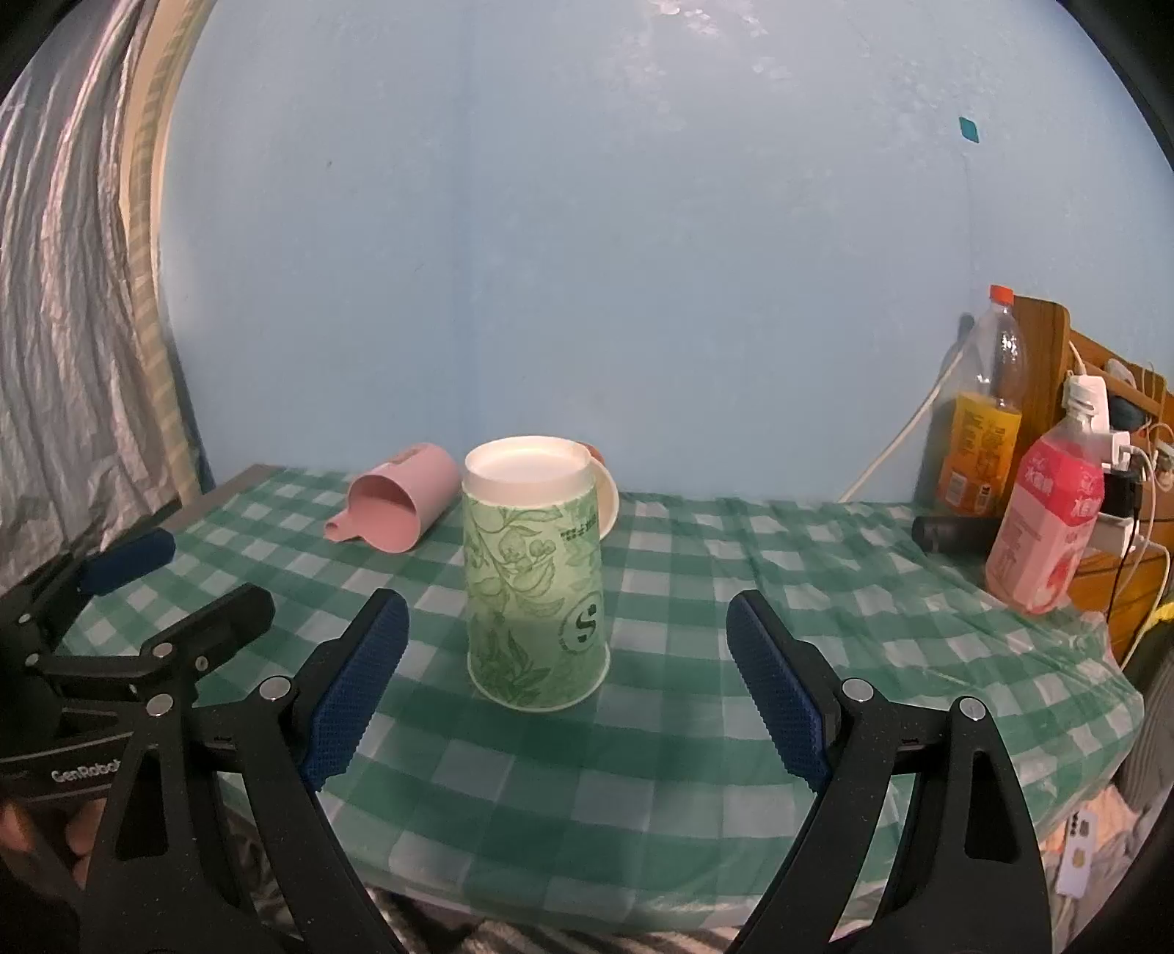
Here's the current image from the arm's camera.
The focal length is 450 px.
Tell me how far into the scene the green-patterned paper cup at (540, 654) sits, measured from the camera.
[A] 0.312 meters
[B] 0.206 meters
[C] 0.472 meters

B

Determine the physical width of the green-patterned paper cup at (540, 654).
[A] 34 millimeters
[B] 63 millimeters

B

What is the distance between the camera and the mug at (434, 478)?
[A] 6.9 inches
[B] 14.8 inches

B

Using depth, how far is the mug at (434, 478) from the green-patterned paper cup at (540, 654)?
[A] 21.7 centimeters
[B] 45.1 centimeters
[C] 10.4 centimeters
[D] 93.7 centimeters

A

